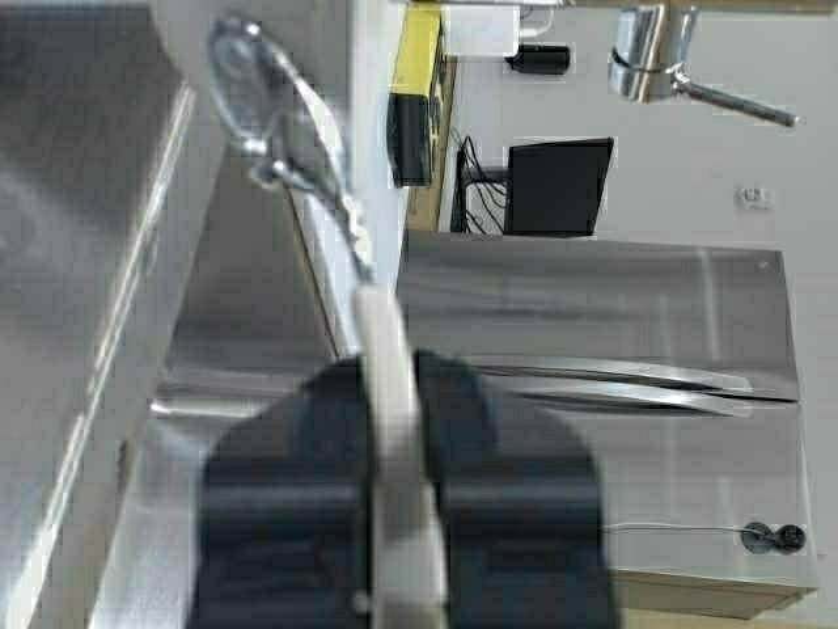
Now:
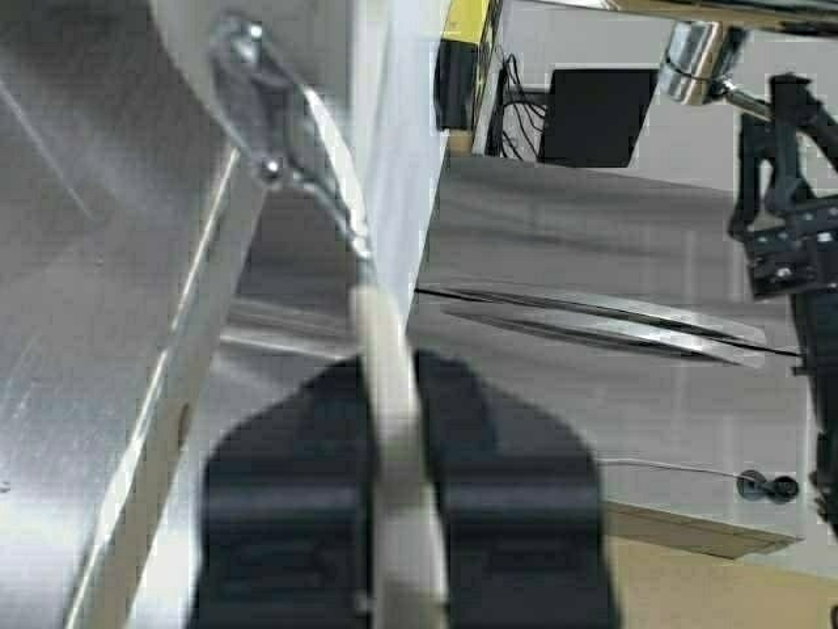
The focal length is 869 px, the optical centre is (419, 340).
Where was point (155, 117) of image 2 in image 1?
[76, 140]
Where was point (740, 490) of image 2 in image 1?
[745, 543]
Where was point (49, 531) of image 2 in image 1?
out of view
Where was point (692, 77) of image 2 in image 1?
[643, 71]
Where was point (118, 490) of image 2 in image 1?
[44, 542]
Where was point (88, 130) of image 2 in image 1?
[2, 158]
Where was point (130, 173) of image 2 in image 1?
[49, 198]
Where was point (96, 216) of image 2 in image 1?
[11, 245]
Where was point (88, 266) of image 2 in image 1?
[3, 298]
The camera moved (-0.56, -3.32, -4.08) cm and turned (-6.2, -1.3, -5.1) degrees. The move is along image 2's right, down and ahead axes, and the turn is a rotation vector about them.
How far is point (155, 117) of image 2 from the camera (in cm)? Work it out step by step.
Match in image 1: (76, 140)
Lens distortion: small
Without the rotation = (76, 140) rotated by (6.2, 1.3, 5.1) degrees = (111, 10)
Shift in y = 10 - 117 = -107 px
Pixels from centre = 10 - 340 = -330 px
Depth = (focal length * move down - pixels from centre * move ahead) / shift = (869 * (-3.32) - (-330) * (-4.08)) / (-107) = (-2885.08 - 1346.4) / (-107) = -4231.48 / (-107) = 39.5 cm
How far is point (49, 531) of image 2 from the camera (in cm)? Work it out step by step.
Match in image 1: out of view, so can't triangulate
Estimated depth ≈ 31.4 cm
